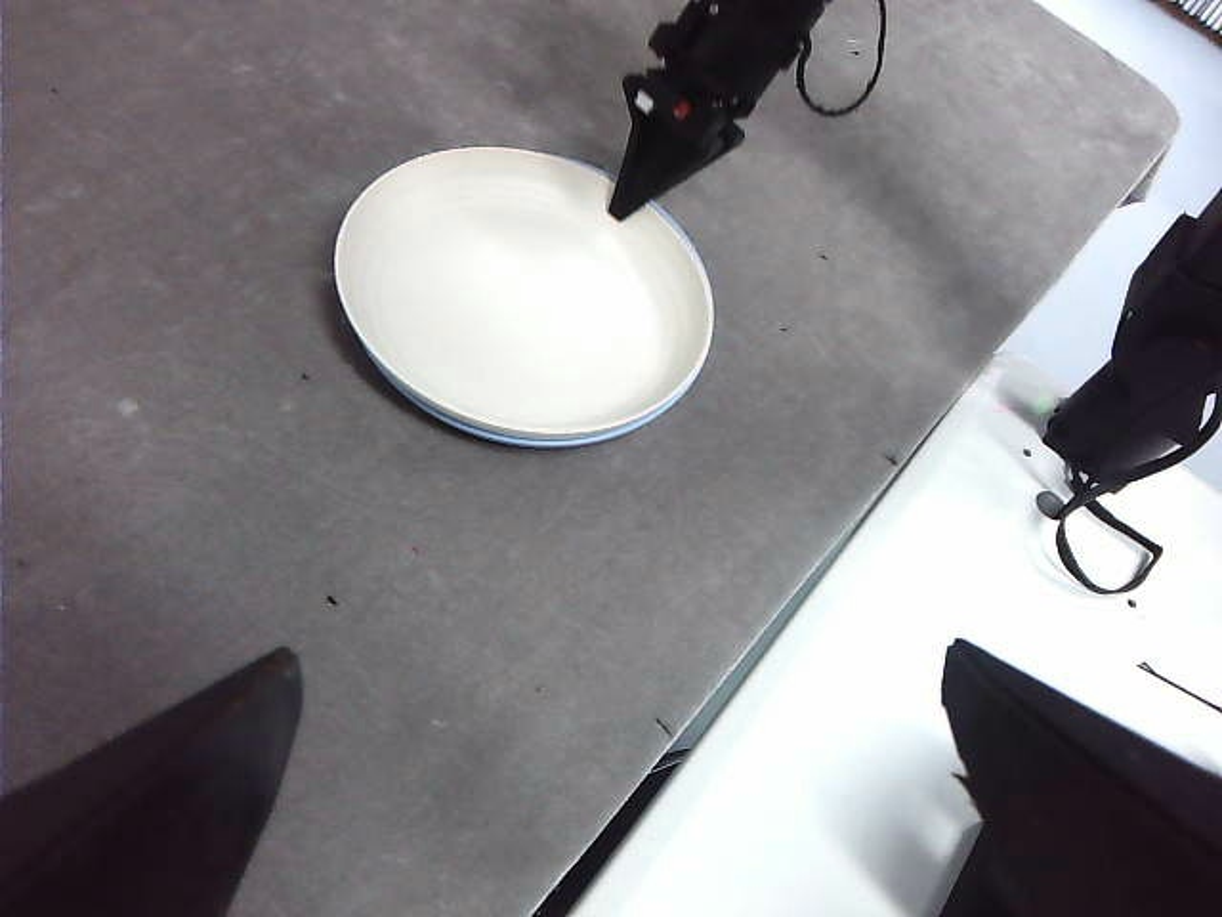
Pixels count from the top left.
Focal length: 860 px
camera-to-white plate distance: 50 centimeters.
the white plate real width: 21 centimeters.
